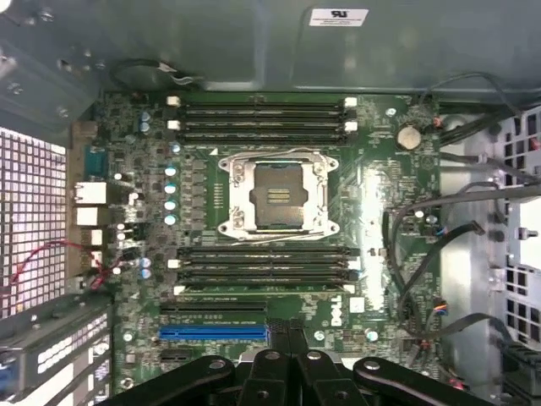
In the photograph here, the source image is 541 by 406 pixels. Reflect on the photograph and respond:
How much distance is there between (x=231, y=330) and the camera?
0.28 meters

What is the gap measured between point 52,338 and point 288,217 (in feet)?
0.61

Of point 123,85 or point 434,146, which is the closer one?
point 123,85

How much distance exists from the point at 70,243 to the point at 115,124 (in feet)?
0.35

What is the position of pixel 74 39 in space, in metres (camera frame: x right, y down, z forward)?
(-0.119, -0.102, 0.200)

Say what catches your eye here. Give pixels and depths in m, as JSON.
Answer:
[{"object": "motherboard", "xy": [372, 212], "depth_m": 0.290}, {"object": "socket", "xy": [275, 194], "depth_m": 0.287}]

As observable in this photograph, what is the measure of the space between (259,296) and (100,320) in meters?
0.13

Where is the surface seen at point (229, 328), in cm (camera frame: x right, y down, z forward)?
(-3.4, 10.3, 28.2)

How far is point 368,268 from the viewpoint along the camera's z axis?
11.38 inches

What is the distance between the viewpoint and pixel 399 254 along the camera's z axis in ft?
0.95

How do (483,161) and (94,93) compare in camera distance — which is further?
(483,161)

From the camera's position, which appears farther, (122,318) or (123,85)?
(122,318)

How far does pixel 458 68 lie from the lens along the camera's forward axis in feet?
0.80

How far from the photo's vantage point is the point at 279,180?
0.29m

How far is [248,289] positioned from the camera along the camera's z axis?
285mm

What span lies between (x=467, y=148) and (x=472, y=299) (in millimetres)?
140

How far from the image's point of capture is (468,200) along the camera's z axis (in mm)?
237

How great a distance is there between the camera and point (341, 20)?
18.7 cm
